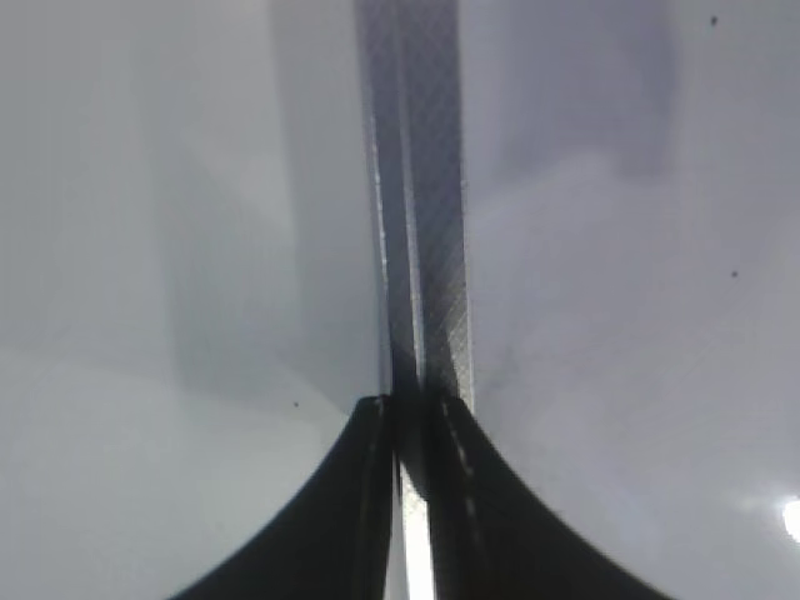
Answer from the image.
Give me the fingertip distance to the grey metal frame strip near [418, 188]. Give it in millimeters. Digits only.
53
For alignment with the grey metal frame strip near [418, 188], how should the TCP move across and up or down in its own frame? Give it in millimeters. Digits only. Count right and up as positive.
1, 51
